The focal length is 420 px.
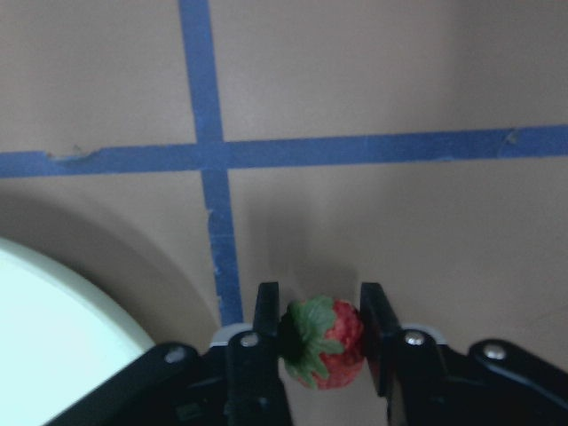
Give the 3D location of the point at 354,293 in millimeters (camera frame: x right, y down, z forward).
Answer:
(24, 31, 158)

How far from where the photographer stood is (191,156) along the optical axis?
0.477 feet

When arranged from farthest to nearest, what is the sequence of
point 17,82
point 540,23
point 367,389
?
point 367,389 → point 17,82 → point 540,23

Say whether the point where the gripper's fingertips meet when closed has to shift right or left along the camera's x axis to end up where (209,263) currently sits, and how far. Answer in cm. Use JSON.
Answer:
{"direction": "left", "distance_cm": 4.3}

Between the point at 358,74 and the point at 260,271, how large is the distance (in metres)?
0.078

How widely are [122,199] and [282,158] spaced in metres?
0.062

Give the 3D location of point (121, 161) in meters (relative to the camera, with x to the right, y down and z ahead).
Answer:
(-0.061, -0.018, 0.148)

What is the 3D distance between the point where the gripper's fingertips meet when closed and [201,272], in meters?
0.048

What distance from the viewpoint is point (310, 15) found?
127 mm

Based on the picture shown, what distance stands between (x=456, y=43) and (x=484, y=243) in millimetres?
68

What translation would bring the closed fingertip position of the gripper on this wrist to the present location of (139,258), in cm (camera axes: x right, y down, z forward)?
(-7.0, -2.0, 0.2)

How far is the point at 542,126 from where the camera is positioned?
0.131 meters

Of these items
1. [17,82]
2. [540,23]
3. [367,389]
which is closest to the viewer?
[540,23]

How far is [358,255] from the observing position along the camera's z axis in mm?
152

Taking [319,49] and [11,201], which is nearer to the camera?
[319,49]

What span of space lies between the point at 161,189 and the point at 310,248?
0.058 metres

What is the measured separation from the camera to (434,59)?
0.419 feet

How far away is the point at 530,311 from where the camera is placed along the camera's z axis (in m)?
0.154

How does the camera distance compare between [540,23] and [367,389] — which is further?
[367,389]

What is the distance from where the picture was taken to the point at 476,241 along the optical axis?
0.146m

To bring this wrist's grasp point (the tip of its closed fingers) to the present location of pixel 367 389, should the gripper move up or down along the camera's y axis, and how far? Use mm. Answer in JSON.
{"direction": "down", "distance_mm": 35}

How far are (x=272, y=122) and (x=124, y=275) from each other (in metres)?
0.085

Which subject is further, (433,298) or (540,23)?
(433,298)

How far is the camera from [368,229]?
14.8 cm

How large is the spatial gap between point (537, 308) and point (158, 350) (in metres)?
0.133

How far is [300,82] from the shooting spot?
0.134 m

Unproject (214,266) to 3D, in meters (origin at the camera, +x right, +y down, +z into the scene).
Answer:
(-0.029, 0.021, 0.159)
